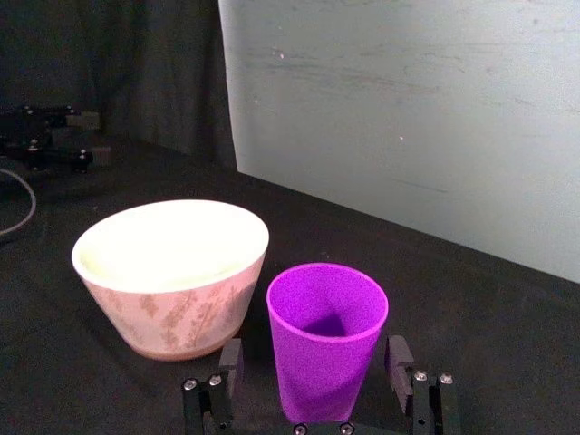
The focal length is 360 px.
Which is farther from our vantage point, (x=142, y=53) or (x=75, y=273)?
(x=142, y=53)

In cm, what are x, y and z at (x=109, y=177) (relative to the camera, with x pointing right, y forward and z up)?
(-29.6, 58.4, 6.7)

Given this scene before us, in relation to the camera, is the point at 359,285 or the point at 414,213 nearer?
the point at 359,285

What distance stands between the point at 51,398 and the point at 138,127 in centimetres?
78.2

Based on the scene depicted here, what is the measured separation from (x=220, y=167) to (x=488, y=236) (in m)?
0.518

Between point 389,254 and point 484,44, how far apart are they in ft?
1.404

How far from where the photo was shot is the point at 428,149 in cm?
69.0

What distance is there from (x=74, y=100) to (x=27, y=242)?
52.8 centimetres

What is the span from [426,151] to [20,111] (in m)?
0.638

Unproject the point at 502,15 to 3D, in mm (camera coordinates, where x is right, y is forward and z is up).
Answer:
(332, 551, 316)

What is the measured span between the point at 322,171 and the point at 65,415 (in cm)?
72.7

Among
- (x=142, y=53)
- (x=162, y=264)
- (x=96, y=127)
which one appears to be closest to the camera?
(x=162, y=264)

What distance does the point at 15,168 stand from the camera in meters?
0.649

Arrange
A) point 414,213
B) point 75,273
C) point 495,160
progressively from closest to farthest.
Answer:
1. point 75,273
2. point 495,160
3. point 414,213

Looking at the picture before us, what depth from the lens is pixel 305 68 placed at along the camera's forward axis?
80.4cm

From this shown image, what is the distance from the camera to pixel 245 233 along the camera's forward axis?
0.976 ft

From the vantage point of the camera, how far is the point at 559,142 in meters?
0.558

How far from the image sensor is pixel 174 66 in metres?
0.865

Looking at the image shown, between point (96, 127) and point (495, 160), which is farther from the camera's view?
point (495, 160)

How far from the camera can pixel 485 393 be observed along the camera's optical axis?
0.239m

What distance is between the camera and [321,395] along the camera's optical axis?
186 millimetres

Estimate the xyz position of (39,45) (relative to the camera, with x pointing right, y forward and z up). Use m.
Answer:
(-0.504, 0.713, 0.348)

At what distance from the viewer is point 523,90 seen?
1.853ft
